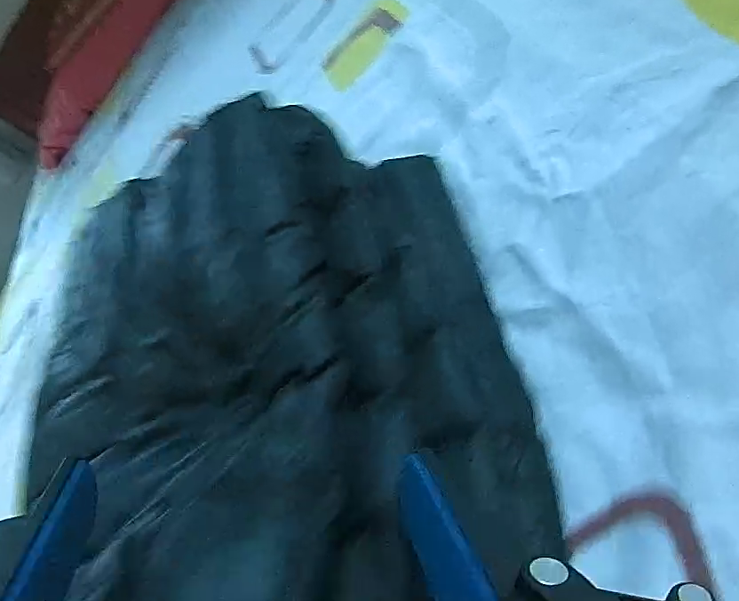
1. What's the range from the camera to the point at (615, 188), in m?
about 0.197m
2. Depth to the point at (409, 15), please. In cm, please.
about 35.4cm
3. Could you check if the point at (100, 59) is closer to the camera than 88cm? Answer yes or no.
no
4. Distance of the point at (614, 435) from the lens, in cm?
about 16.4cm
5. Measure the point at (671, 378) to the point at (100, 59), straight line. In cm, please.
about 144.9cm
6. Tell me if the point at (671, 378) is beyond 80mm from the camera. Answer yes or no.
yes
